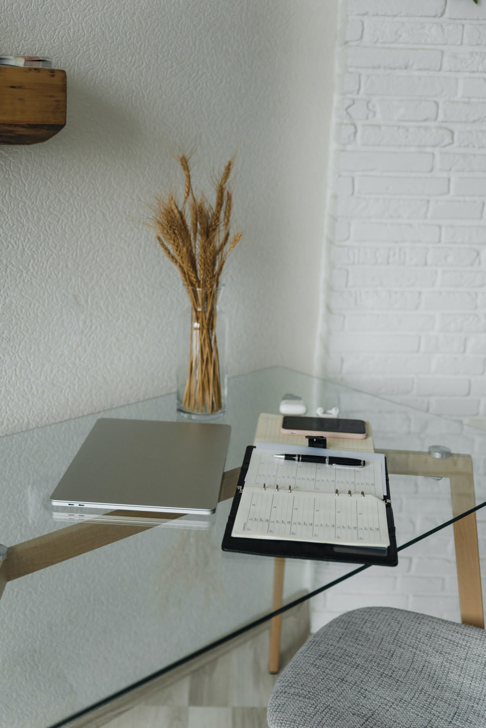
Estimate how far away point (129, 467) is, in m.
0.95
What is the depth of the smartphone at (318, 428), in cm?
106.9
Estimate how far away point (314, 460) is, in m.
0.95
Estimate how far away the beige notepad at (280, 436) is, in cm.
104.5
